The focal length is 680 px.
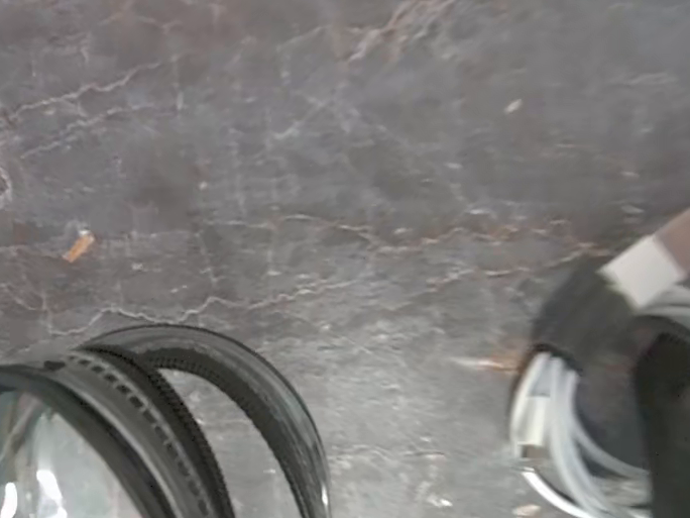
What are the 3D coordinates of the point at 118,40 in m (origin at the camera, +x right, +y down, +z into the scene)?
(-0.058, -0.051, 0.171)

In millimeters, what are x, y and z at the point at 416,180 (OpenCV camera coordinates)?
(17, -19, 194)

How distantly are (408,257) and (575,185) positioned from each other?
0.166ft

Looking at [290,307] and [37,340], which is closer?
[37,340]

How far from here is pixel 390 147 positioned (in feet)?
0.63

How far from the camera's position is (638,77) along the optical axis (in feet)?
0.70

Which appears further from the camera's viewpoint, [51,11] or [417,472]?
[417,472]

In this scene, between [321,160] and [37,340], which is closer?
[37,340]

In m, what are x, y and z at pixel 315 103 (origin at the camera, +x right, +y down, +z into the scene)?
(-0.010, -0.037, 0.186)

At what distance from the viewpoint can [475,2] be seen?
20.0 centimetres

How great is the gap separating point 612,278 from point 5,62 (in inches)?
6.77

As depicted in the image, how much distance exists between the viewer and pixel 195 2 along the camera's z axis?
0.18 metres

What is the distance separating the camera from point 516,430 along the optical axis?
0.659 ft

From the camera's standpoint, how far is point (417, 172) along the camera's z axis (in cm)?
19.4

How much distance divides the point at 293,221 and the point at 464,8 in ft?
0.23

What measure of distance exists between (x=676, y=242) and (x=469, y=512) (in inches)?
3.60

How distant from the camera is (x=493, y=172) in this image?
0.659ft

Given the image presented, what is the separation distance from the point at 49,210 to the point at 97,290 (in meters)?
0.02

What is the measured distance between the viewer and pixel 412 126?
7.64 inches

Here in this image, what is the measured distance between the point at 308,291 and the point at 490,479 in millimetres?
72

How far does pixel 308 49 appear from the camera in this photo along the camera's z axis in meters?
0.19
